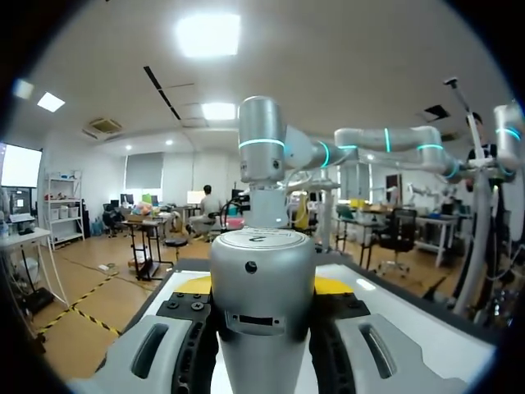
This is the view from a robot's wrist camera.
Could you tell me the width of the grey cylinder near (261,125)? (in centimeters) approximately 9.7cm
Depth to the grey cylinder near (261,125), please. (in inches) approximately 12.7in
